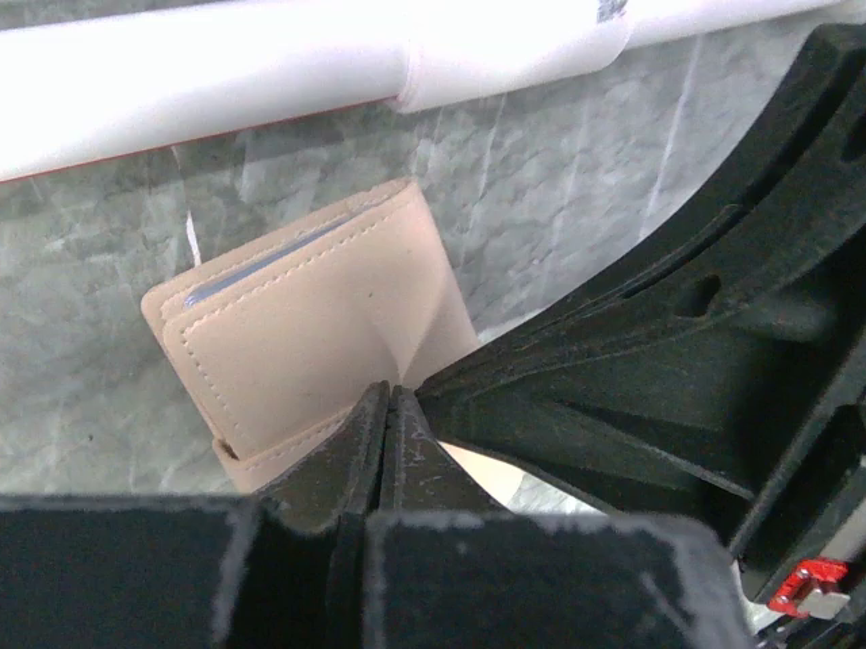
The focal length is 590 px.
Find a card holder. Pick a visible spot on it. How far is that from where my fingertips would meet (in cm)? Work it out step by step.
Where the fingertips would meet: pixel (392, 396), depth ~ 14.9 cm
Card holder: pixel (315, 314), depth ~ 14.3 cm
Forward = object depth - fingertip depth = 14.3 - 14.9 = -0.6 cm
Right of the fingertips ~ -1.8 cm
Down from the fingertips ~ -2.1 cm
Distance = sqrt(forward**2 + right**2 + down**2) = sqrt((-0.6)**2 + (-1.8)**2 + (-2.1)**2) = 2.8 cm
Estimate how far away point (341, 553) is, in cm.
4.8
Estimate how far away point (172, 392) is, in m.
0.152
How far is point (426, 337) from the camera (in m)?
0.158
